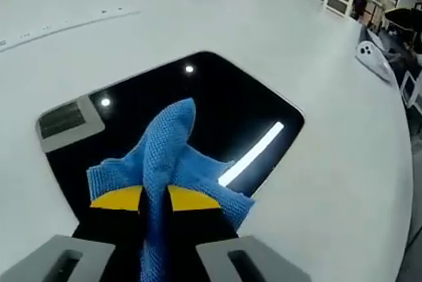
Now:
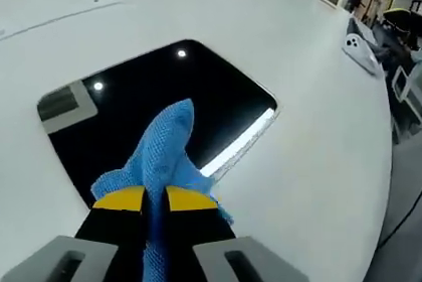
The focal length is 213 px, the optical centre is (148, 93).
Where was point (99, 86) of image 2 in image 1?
[107, 102]
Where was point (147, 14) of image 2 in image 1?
[156, 26]
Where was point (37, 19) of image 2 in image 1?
[42, 30]
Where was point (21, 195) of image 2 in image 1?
[18, 218]
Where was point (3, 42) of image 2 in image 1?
[6, 53]
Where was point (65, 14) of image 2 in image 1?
[72, 25]
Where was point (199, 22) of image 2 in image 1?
[211, 33]
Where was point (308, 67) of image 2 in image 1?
[324, 77]
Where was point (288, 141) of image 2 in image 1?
[311, 156]
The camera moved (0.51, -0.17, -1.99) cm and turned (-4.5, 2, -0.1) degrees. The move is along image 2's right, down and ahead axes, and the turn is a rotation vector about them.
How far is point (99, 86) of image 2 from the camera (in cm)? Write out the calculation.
Match in image 1: (107, 102)
Lens distortion: small
Without the rotation = (107, 102) rotated by (4.5, -2, 0.1) degrees = (99, 85)
Disparity in y = 85 - 86 = -1 px, too small to triangulate
Depth by eye ~ 21.9 cm
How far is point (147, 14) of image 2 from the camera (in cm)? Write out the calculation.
Match in image 1: (156, 26)
Lens distortion: small
Without the rotation = (156, 26) rotated by (4.5, -2, 0.1) degrees = (149, 7)
Disparity in y = 7 - 14 = -7 px, too small to triangulate
Depth by eye ~ 36.0 cm
